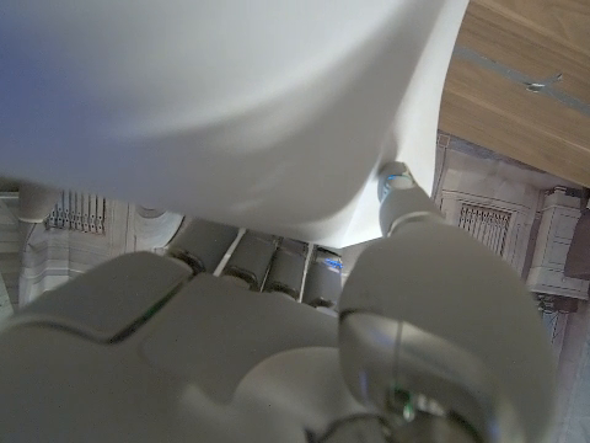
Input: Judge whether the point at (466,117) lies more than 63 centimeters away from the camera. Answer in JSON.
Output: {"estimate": false}
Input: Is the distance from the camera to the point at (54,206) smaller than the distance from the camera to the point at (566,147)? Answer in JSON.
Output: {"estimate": false}
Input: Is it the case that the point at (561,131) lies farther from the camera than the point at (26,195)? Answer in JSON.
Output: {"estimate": false}
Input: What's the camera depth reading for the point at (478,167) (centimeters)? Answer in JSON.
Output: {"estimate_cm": 62.9}
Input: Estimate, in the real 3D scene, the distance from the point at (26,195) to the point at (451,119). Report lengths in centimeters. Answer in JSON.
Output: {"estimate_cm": 82.8}
